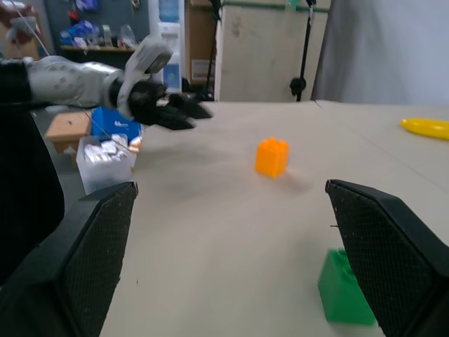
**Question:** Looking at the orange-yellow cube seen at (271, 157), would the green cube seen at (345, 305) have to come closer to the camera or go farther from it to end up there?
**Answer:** farther

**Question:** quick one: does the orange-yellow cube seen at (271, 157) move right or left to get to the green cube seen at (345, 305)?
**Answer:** right

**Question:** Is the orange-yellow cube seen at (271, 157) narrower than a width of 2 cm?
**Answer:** no

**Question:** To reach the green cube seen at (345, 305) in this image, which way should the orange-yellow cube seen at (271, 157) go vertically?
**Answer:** down

